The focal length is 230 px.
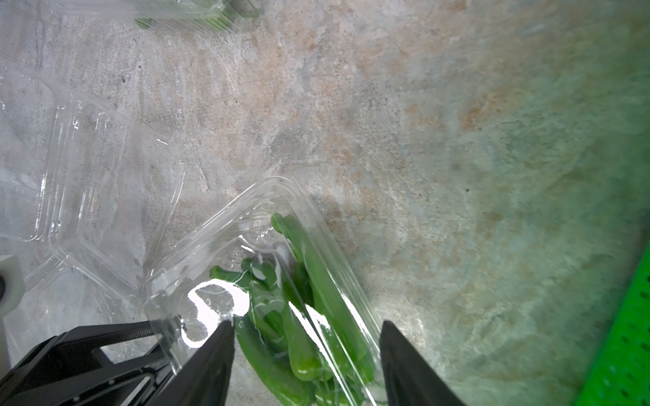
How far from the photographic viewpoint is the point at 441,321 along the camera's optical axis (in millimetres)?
157

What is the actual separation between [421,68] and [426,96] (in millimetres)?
17

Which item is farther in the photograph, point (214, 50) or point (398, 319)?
point (214, 50)

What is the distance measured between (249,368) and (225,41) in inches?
10.62

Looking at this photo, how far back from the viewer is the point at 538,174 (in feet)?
0.44

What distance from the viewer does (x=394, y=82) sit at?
155mm

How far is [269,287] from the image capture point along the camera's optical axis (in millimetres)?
152

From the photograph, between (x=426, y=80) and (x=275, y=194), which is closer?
(x=426, y=80)

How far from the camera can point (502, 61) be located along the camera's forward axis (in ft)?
0.44

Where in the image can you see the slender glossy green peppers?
[317, 268]

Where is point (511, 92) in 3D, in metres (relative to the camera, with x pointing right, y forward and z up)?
(0.118, 0.135, 0.061)

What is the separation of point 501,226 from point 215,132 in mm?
227

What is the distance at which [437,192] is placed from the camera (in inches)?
5.99

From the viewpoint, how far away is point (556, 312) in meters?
0.14

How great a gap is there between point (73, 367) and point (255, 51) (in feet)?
0.86

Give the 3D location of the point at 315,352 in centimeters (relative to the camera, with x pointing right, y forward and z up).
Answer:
(0.1, 13.9, -8.5)

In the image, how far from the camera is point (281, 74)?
0.18m

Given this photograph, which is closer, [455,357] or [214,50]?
[455,357]

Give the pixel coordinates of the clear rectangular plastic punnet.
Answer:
[225, 217]
